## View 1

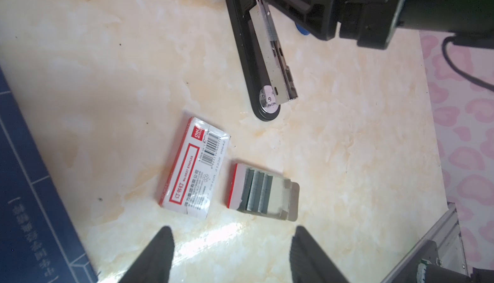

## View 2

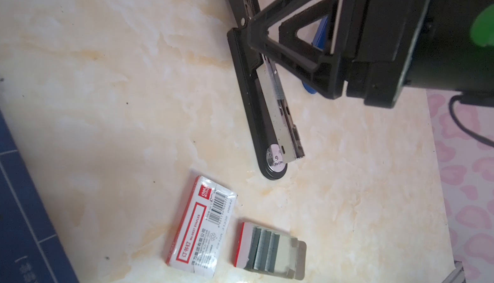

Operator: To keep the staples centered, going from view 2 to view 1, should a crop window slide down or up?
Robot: Up.
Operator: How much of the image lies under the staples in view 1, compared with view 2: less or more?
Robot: More.
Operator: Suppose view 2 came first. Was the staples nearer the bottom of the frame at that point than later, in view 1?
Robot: Yes.
